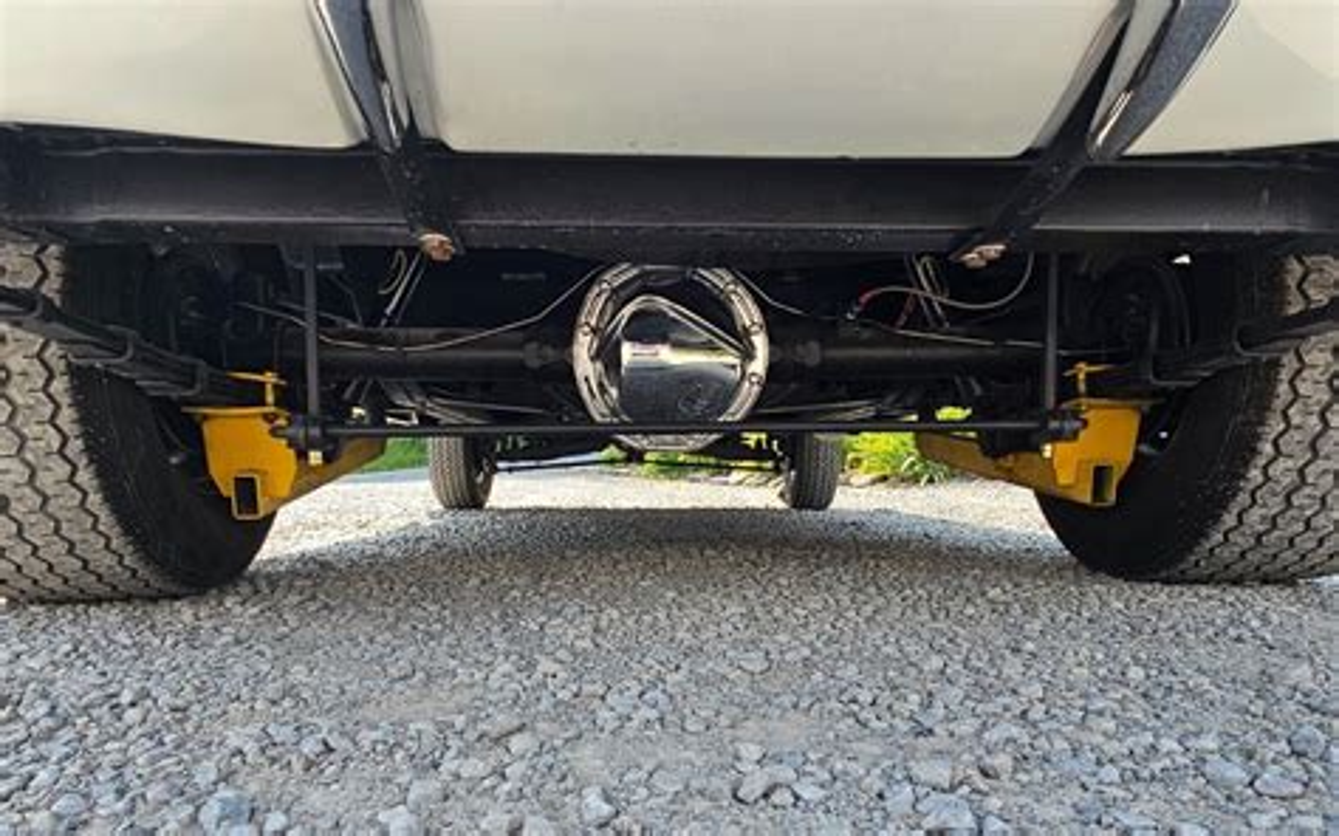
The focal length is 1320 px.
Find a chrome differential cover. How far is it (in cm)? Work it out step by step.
Location: (670, 351)
Edges: (572, 351), (766, 348)
Span in the image = sqrt((766 - 572)**2 + (351 - 348)**2) = 194 px
Physical span ~ 27.0 cm
Distance from the camera = focal length * physical span / span in the image = 1320 * 27.0 / 194 = 183.7 cm
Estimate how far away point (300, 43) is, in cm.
129.1
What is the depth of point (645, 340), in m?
1.798
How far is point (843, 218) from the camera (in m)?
1.502
